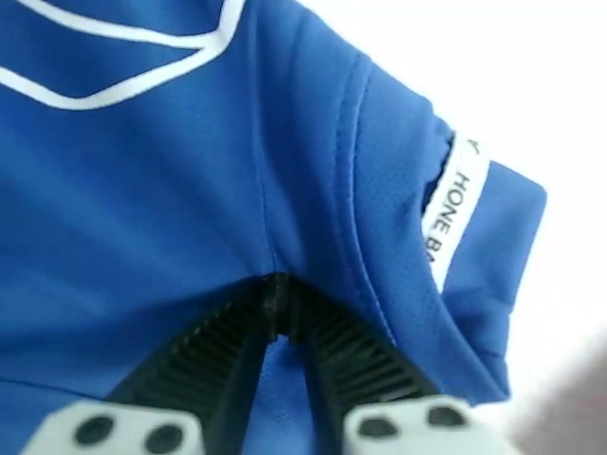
**Question:** what's the real distance the white label at column 453, row 209 to the point at column 574, row 349
Reply in plain English.
**Answer:** It's about 6.5 centimeters.

**Question:** what's the real distance the point at column 112, row 315 to the blue shirt at column 143, row 171
Reply in plain English.
**Answer:** It's about 4.2 centimeters.

**Question:** what's the real distance the point at column 357, row 121 to the point at column 135, row 144
Reply in plain English.
**Answer:** It's about 5.8 centimeters.

**Question:** what's the real distance the point at column 191, row 204 to the point at column 118, row 42
Reply in plain English.
**Answer:** It's about 4.3 centimeters.

**Question:** At what distance from the camera does the blue shirt at column 143, row 171 appear? Reply in plain English.
**Answer:** The blue shirt at column 143, row 171 sits about 11.5 centimeters away.

